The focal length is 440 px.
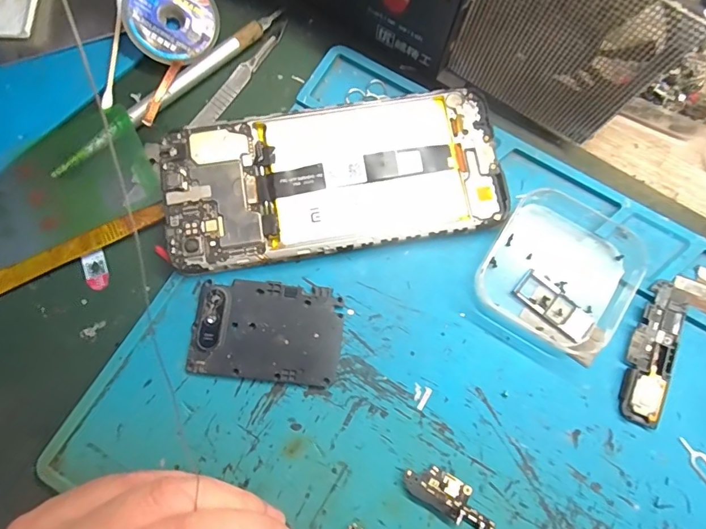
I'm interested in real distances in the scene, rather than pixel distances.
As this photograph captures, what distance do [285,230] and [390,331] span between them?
2.67 inches

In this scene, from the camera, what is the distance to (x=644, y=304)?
20.8cm

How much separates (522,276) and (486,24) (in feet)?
0.376

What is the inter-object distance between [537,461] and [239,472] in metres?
0.131

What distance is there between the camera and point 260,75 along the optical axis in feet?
0.780

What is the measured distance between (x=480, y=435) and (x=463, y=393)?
0.019 m

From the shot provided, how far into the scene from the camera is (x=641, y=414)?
7.77 inches

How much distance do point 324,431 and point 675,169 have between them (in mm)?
225

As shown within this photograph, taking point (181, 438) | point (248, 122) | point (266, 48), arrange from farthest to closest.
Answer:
point (266, 48), point (248, 122), point (181, 438)

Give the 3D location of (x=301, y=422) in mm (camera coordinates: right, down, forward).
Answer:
(-23, 71, 197)

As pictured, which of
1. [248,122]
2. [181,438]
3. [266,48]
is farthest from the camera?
[266,48]

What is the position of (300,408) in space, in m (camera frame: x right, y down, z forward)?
(-0.023, 0.065, 0.199)

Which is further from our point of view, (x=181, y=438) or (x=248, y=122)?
(x=248, y=122)

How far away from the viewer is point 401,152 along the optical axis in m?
0.211

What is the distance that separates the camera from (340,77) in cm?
23.6

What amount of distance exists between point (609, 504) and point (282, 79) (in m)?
0.257

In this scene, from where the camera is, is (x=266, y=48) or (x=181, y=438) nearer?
(x=181, y=438)

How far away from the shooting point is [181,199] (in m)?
0.210

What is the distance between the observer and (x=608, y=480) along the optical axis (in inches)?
7.68

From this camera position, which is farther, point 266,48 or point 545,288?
point 266,48

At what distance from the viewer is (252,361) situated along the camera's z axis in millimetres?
200

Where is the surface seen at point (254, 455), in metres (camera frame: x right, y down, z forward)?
(-0.043, 0.084, 0.193)

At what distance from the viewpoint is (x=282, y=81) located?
23.8 cm
